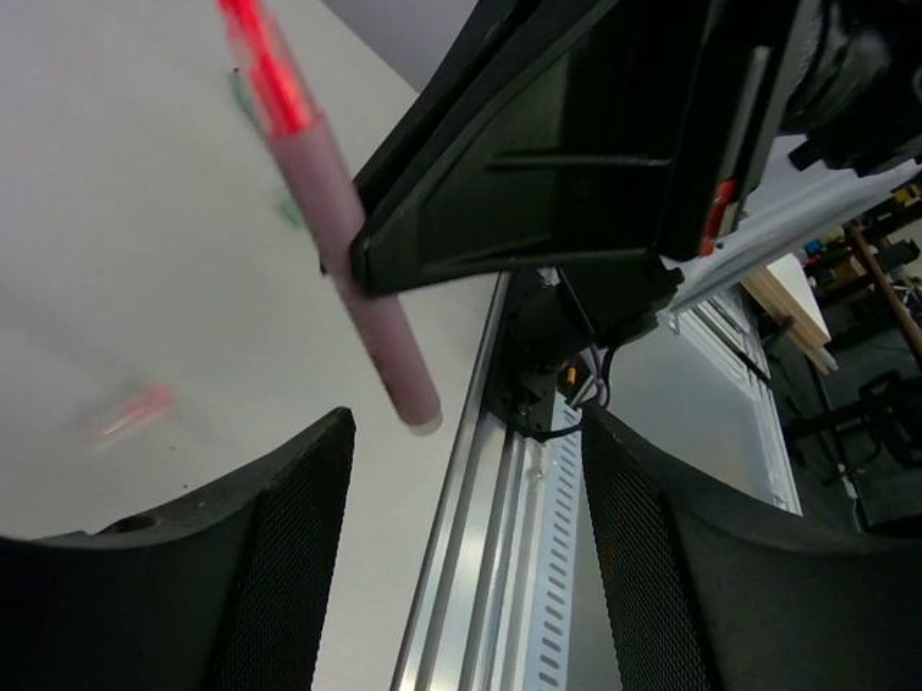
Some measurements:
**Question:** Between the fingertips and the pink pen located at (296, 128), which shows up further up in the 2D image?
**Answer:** the pink pen located at (296, 128)

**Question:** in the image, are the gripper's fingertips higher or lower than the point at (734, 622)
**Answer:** higher

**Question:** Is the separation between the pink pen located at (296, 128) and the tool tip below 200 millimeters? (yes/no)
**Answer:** yes

